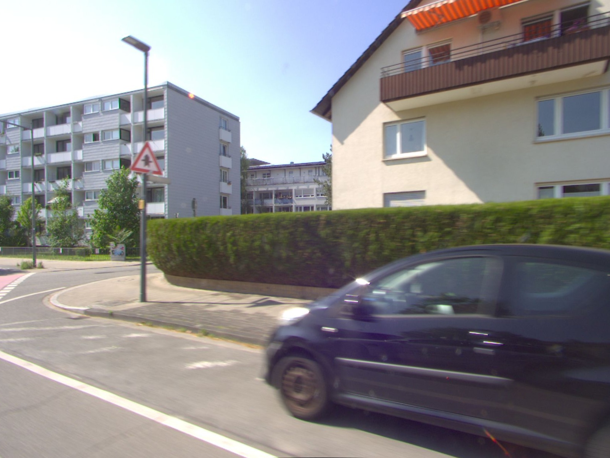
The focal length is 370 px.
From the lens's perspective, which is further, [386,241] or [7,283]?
[7,283]

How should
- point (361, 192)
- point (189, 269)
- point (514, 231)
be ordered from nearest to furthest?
point (514, 231)
point (189, 269)
point (361, 192)

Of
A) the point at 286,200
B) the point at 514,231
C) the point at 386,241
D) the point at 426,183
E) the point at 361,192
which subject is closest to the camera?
the point at 514,231

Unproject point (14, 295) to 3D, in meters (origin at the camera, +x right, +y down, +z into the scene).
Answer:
(-7.94, 1.74, 10.53)

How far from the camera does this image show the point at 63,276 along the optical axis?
15.0 m

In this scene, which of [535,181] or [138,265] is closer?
[535,181]

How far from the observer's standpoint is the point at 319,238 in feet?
26.3

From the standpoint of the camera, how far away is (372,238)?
24.0 feet

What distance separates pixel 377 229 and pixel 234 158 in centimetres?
3681

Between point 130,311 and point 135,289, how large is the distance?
11.8ft

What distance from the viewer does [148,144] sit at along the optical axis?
9.01m

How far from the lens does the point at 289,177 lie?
69.0 m

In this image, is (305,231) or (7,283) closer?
(305,231)

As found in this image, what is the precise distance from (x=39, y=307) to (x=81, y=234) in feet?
87.4

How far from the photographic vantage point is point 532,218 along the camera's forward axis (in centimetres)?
585

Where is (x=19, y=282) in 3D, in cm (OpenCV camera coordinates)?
(-968, 176, 1306)

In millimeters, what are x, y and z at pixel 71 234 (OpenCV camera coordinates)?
(-19478, 478, 32086)

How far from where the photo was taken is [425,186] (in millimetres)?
14333

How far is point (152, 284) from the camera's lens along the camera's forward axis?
11.9m

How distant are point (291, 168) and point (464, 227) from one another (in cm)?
6337

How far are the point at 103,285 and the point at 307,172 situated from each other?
186 ft

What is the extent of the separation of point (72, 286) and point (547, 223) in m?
13.5

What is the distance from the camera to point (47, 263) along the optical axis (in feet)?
73.7
